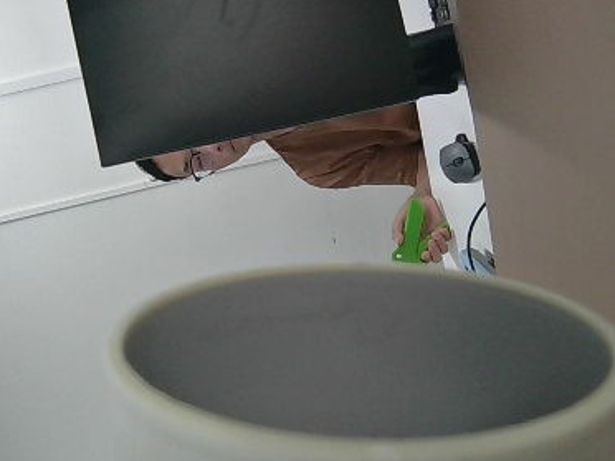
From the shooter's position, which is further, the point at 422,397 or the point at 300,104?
the point at 300,104

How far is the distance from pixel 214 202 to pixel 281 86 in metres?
1.99

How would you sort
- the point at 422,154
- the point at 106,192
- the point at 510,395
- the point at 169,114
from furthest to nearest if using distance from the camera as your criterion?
the point at 106,192, the point at 422,154, the point at 169,114, the point at 510,395

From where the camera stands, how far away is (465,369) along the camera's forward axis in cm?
15.5

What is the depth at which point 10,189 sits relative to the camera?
2611mm

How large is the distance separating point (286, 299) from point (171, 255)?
2.63 m

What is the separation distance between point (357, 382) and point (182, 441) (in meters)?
0.07

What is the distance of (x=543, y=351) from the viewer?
14.8 centimetres

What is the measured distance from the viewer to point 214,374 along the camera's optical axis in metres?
0.15

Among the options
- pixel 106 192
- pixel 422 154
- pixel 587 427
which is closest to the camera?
pixel 587 427

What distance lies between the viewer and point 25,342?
109.69 inches

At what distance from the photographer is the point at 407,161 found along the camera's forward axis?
5.465 ft

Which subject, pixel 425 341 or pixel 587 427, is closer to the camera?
pixel 587 427

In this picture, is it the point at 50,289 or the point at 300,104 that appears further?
the point at 50,289

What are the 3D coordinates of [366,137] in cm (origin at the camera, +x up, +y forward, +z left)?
(20.0, 164.2, -12.6)

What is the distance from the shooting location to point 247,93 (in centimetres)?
73.2

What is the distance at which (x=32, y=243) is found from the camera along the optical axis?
2675mm

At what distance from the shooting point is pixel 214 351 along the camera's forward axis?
5.87 inches

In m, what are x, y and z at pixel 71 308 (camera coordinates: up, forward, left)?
(-0.280, 2.765, 0.851)

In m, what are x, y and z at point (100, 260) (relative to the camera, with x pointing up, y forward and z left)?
(-0.106, 2.722, 0.740)

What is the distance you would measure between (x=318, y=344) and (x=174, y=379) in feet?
0.10

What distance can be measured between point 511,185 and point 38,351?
2.50 metres

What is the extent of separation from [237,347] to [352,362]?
25mm
